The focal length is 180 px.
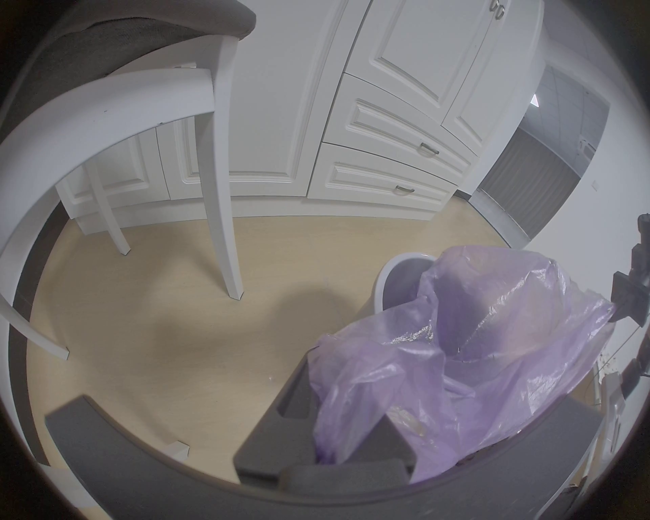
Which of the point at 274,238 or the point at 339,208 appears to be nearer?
the point at 274,238

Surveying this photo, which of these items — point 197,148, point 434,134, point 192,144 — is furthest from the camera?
point 434,134

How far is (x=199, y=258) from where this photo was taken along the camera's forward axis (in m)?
0.391

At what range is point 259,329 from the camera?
13.17 inches

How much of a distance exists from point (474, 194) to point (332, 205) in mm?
2566

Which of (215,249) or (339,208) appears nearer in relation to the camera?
(215,249)

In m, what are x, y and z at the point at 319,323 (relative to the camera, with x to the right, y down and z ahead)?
(-0.013, 0.140, 0.383)

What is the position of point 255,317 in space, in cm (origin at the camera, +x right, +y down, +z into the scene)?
(-14.8, 11.9, 34.9)

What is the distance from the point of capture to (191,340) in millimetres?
274

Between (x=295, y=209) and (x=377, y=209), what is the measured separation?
35.4cm

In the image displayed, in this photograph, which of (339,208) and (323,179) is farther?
(339,208)

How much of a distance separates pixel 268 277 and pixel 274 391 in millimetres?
253

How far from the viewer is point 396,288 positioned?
0.791 feet

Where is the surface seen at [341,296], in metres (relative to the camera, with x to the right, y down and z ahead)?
(0.042, 0.091, 0.445)

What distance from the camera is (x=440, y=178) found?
0.657 metres

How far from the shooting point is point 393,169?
55.2 cm

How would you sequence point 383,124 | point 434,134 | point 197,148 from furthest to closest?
point 434,134
point 383,124
point 197,148

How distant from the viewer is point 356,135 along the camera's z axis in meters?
0.417

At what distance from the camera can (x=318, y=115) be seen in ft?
1.140

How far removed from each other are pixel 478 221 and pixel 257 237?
2.088m

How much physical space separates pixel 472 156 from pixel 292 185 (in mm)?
835

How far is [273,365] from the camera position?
29.8cm

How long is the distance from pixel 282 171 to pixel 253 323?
39.0cm
